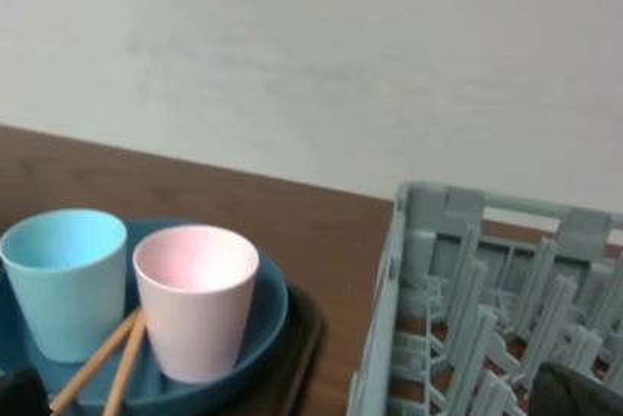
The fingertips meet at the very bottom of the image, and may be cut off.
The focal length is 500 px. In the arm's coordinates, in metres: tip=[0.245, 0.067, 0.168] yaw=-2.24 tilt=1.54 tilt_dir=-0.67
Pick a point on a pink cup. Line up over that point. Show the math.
Pink cup: pixel (194, 259)
Where the gripper would land: below the picture
Offset right in the picture ≈ -0.051 m
Offset up in the picture ≈ 0.219 m
Picture right, in the arm's axes = (cos(yaw), sin(yaw)) = (cos(-2.24), sin(-2.24)) = (-0.620, -0.784)
Picture up, in the arm's axes = (-sin(yaw), cos(yaw)) = (0.784, -0.620)
Move = offset right * picture right + offset up * picture up = -0.051 * (-0.620, -0.784) + 0.219 * (0.784, -0.620) = (0.203, -0.096) m
Goal = tip + move = (0.245, 0.067) + (0.203, -0.096) = (0.448, -0.029) m
Length of the move = sqrt(0.203^2 + (-0.096)^2) = 0.225 m
Lined up to begin with (within 0.02 m)? 0.225 >= 0.02, so no
